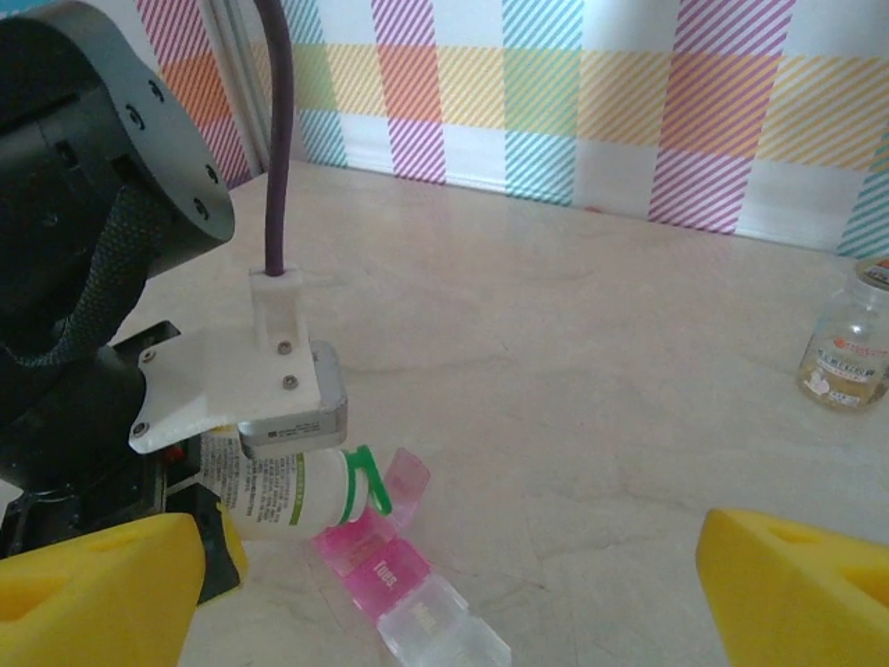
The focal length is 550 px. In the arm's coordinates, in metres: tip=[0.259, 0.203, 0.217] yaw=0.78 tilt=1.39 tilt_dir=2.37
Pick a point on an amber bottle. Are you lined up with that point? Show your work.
Amber bottle: pixel (848, 348)
Where the gripper would land, going straight down: below the image
Gap right in the image ≈ 0.240 m
Gap up in the image ≈ 0.213 m
Image right, in the arm's axes = (cos(yaw), sin(yaw)) = (cos(0.78), sin(0.78)) = (0.711, 0.703)
Image up, in the arm's axes = (-sin(yaw), cos(yaw)) = (-0.703, 0.711)
Move = gap right × image right + gap up × image up = 0.240 × (0.711, 0.703) + 0.213 × (-0.703, 0.711) = (0.021, 0.320) m
Target = tip + move = (0.259, 0.203) + (0.021, 0.320) = (0.280, 0.523) m
Length of the move = √(0.021² + 0.320²) = 0.321 m
Lined up (within 0.02 m)? 0.321 ≥ 0.02, so no
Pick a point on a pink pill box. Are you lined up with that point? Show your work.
Pink pill box: pixel (396, 575)
Where the gripper would land, going straight down: below the image
Gap right in the image ≈ -0.041 m
Gap up in the image ≈ 0.098 m
Image right, in the arm's axes = (cos(yaw), sin(yaw)) = (cos(0.78), sin(0.78)) = (0.711, 0.703)
Image up, in the arm's axes = (-sin(yaw), cos(yaw)) = (-0.703, 0.711)
Move = gap right × image right + gap up × image up = -0.041 × (0.711, 0.703) + 0.098 × (-0.703, 0.711) = (-0.098, 0.041) m
Target = tip + move = (0.259, 0.203) + (-0.098, 0.041) = (0.161, 0.244) m
Length of the move = √((-0.098)² + 0.041²) = 0.106 m
Lined up (within 0.02 m)? 0.106 ≥ 0.02, so no
